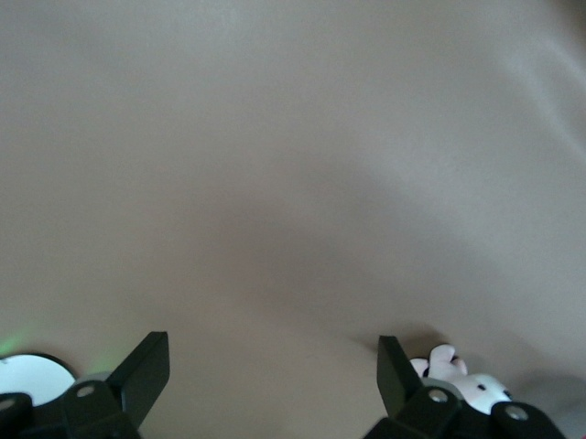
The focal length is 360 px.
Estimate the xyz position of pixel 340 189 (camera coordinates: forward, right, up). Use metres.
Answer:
(0.528, 0.066, 0.050)

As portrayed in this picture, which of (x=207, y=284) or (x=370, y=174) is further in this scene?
(x=207, y=284)

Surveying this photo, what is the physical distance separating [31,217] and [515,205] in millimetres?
738

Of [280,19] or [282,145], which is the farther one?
[282,145]

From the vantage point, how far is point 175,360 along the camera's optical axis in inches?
25.05

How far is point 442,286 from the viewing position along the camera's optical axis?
0.600 meters

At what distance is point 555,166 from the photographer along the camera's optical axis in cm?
52.9

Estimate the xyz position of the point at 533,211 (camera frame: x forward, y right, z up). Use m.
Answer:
(0.555, 0.375, 0.018)

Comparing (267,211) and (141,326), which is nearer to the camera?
(267,211)

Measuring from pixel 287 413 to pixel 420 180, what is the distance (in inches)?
20.30

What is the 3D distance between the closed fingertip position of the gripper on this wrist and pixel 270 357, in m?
0.512

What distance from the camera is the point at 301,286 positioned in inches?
23.17

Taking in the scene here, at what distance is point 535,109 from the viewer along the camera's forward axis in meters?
0.495

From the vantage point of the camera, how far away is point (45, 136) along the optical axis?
1.580 feet

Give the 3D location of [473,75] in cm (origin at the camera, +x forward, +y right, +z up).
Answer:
(47.4, 24.0, 20.0)

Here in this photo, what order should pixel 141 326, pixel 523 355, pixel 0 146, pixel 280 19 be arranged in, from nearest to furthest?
pixel 280 19
pixel 0 146
pixel 141 326
pixel 523 355

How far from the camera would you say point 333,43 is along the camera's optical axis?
45.3cm

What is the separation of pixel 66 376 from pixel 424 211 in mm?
677

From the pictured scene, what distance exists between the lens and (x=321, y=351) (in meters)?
0.642

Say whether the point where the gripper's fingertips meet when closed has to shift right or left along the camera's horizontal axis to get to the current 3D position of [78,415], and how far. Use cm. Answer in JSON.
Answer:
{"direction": "left", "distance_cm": 4.9}

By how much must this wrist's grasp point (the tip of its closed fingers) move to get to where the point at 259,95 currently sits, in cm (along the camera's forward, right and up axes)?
(30.9, -3.8, 23.3)

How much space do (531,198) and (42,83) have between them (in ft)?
2.345

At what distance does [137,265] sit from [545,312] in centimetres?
70.8

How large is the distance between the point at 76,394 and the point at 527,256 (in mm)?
660

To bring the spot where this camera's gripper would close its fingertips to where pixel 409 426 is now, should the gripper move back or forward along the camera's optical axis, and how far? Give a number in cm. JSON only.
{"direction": "back", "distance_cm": 7.1}

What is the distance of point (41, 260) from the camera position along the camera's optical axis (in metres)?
0.551

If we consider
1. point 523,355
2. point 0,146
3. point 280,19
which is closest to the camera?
point 280,19
